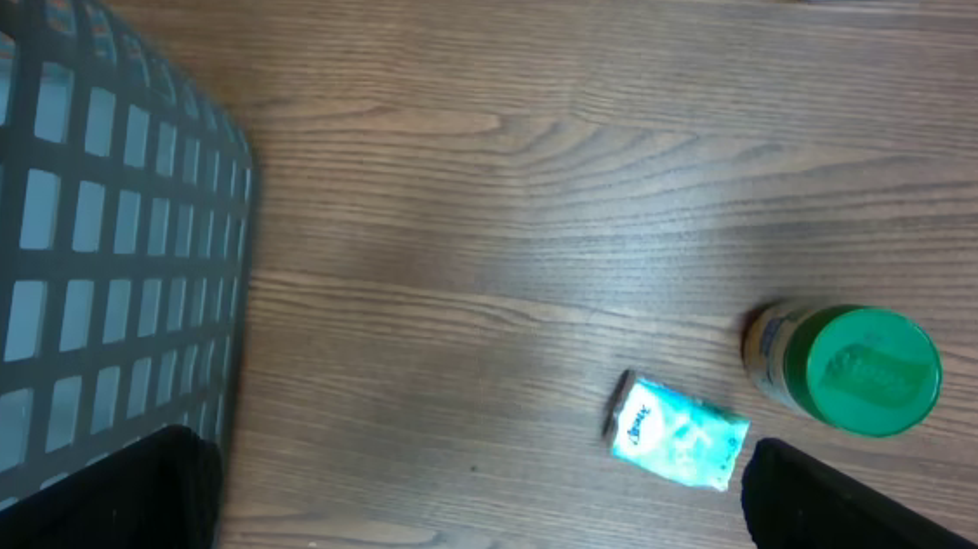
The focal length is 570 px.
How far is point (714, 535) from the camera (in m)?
0.366
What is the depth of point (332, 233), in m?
0.392
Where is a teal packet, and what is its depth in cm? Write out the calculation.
Position in the image: (673, 435)
Opposite edges: (612, 409), (735, 461)
Apparent size = sqrt((735 - 612)^2 + (461 - 409)^2) = 134 px
True size ≈ 7.8 cm
Depth = focal length * true size / apparent size = 570 * 7.8 / 134 = 33.2 cm
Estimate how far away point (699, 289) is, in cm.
37.1
